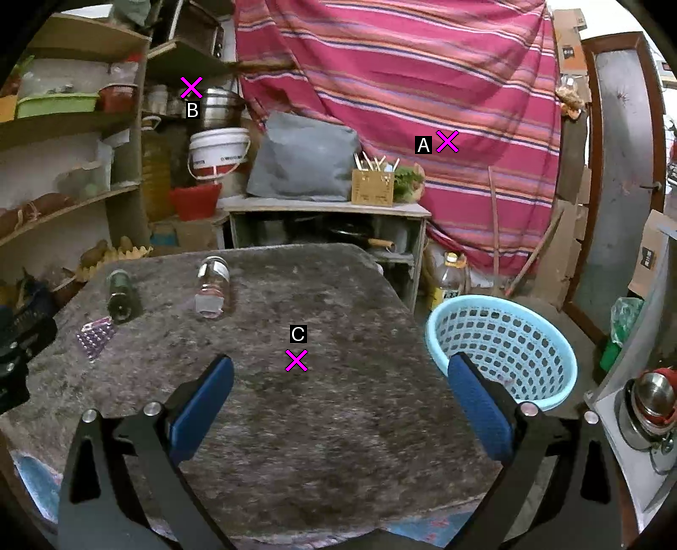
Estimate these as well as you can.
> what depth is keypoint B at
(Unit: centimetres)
97.0 cm
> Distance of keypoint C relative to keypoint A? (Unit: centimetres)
126.6 cm
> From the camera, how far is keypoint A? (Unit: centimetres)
109.6 cm
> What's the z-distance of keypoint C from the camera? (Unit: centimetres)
28.8 cm
